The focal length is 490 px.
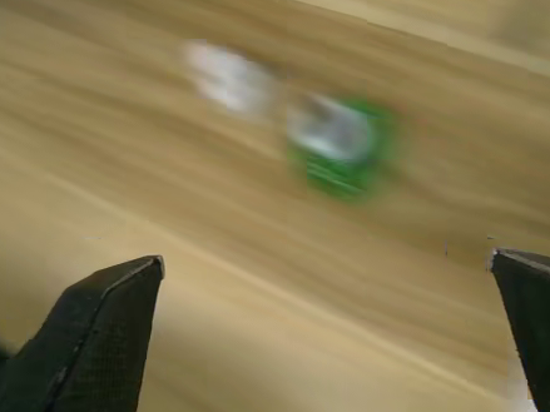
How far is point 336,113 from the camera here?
22.3 cm

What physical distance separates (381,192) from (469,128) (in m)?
0.046

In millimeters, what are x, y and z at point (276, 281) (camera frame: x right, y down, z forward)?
(1, 34, 222)

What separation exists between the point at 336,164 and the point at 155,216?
0.302 feet

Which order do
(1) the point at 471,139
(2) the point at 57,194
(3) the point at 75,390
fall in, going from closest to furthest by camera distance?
(3) the point at 75,390 → (1) the point at 471,139 → (2) the point at 57,194

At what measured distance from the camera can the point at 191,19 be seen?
25.1 centimetres

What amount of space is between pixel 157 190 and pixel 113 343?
0.573ft

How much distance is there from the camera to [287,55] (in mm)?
234

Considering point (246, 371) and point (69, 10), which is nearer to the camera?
point (246, 371)

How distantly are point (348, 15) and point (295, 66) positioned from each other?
0.113 ft

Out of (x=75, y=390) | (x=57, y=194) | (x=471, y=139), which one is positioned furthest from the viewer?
(x=57, y=194)

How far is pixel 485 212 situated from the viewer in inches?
7.85

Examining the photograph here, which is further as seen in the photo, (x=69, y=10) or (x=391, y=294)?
(x=69, y=10)

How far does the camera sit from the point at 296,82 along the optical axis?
0.230m

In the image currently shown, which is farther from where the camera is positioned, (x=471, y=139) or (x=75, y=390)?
(x=471, y=139)

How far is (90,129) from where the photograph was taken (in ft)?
0.851

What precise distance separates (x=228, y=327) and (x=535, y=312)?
16.0cm

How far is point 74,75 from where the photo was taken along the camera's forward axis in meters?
0.267

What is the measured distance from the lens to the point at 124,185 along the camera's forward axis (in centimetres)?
24.9

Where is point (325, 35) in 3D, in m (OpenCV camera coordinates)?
(0.024, -0.080, 0.230)

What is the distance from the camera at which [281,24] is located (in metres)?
0.237

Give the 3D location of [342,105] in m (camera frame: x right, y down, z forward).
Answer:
(0.031, -0.045, 0.223)
